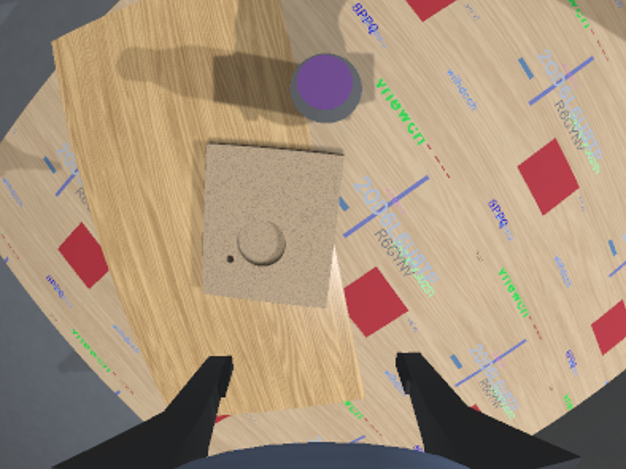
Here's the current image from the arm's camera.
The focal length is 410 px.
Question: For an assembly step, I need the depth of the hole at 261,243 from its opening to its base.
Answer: Approximately 0.3 inches

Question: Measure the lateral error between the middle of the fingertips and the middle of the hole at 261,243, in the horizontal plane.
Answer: Approximately 2.5 inches

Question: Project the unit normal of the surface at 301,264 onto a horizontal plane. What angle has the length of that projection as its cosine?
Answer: Approximately 90 deg

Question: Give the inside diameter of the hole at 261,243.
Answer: Approximately 1.8 inches

